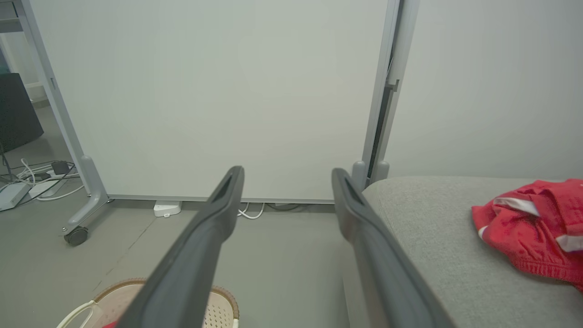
Between the surface at (107, 309) and the red garment at (533, 232), which is at greater depth?
=> surface at (107, 309)
Can you tell how far the seat at (437, 237) is from the camera? In inches, please.
=> 11.5
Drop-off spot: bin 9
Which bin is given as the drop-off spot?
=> Bin 9.
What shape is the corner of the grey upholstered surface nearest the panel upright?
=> That corner is rounded.
What's the z-distance of the surface at (232, 88) from the camera? In inches, please.
=> 25.3
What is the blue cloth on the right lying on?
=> The cloth is red, and it's on a grey upholstered surface.
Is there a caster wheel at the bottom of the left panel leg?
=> Yes, there is a dark caster wheel at the bottom of that leg.
Between the red garment at (533, 232) and the seat at (437, 237), what's the distance? In inches, please.
=> 3.9
